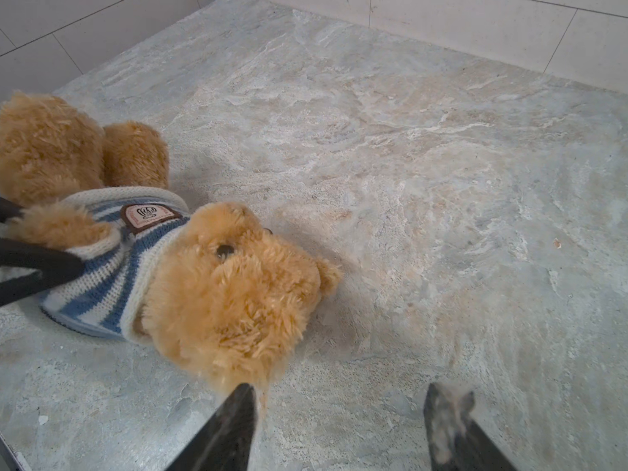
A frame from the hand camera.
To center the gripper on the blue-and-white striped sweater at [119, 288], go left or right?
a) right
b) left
b
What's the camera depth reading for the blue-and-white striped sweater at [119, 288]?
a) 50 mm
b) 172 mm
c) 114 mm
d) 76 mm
b
